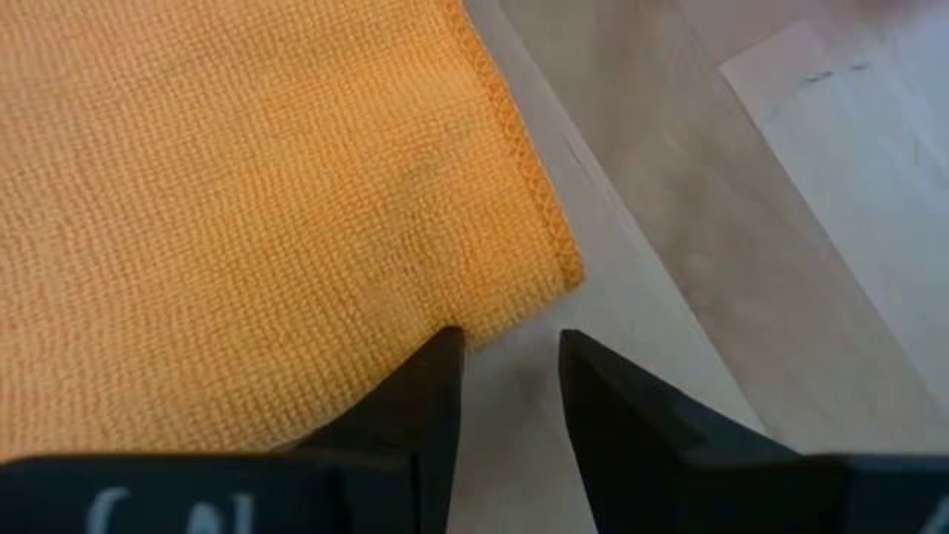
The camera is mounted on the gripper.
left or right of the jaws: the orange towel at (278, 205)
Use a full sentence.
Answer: To line up with the orange towel, the gripper must shift left.
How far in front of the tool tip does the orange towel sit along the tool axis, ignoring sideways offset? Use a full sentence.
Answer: The gripper's remaining advance to be level with the orange towel is 0.4 inches.
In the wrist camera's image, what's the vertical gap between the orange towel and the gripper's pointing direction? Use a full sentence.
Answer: Viewed through the wrist-mounted camera, the orange towel is displaced vertically from the gripper's boresight by 1.2 inches up.
